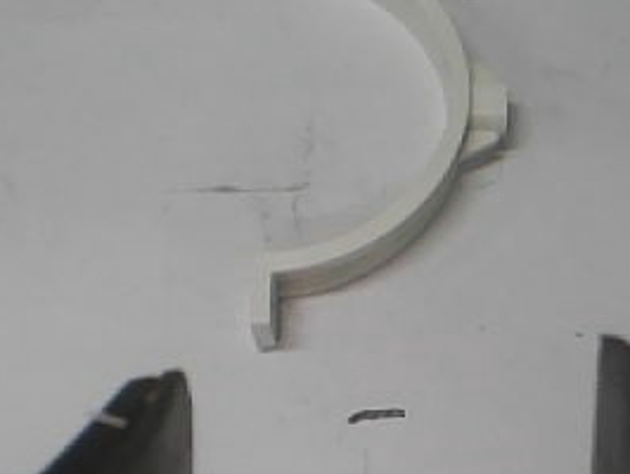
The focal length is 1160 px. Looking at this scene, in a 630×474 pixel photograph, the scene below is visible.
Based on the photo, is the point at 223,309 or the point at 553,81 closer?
the point at 223,309

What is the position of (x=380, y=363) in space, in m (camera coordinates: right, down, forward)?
(0.019, 0.036, 0.335)

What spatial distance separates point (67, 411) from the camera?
0.334 m

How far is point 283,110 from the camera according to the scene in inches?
14.62

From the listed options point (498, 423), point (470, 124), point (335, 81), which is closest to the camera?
point (498, 423)

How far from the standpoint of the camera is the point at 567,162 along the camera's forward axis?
14.12 inches

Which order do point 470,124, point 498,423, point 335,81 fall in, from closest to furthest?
point 498,423 < point 470,124 < point 335,81

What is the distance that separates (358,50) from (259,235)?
73mm

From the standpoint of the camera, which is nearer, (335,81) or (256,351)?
(256,351)

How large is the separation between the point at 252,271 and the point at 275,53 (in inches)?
3.36

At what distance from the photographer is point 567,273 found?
0.343 m

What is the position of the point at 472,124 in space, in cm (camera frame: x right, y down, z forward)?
(4.8, -3.4, 35.0)

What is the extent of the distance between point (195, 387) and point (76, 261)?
2.12 inches

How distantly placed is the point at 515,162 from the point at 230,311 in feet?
0.324

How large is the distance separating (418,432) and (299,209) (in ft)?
0.251

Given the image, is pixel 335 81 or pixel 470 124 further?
pixel 335 81

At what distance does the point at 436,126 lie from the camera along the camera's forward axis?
36.7 cm

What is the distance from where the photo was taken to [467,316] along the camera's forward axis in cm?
33.9

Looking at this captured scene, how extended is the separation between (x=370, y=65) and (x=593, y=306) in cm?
10.6

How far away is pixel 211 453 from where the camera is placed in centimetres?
32.6

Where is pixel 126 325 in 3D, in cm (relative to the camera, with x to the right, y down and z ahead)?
(-5.4, 2.5, 34.4)

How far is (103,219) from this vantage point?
358 millimetres

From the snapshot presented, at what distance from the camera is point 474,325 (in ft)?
1.109
